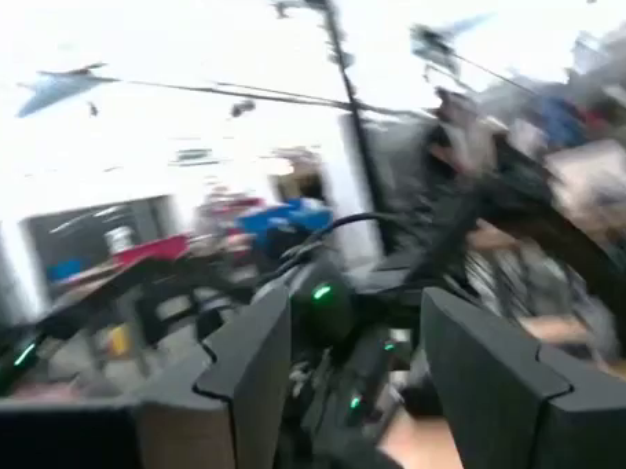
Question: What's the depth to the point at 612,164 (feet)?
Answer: Around 7.0 feet.

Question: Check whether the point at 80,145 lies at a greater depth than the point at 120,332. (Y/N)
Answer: Y.

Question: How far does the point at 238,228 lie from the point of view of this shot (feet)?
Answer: Around 14.5 feet.

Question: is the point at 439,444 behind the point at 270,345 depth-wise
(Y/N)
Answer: Y.

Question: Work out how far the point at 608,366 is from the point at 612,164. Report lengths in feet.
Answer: Around 6.0 feet.

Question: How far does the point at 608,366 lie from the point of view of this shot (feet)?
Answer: Around 2.3 feet.

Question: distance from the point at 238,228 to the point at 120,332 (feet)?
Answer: Around 4.7 feet.

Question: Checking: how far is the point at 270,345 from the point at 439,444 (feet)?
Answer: Around 2.1 feet.

